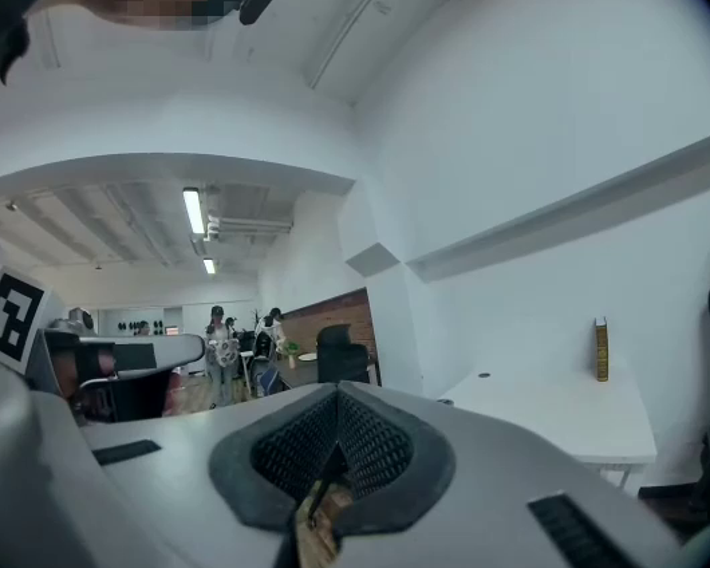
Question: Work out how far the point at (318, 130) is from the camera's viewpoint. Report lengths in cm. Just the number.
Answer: 127.6

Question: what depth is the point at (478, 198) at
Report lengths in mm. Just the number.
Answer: 856

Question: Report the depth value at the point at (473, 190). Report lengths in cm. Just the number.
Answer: 87.1

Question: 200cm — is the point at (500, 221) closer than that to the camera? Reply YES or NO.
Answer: YES.

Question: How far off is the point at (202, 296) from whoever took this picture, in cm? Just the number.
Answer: 490.9

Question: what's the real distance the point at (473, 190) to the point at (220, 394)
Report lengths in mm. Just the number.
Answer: 3995

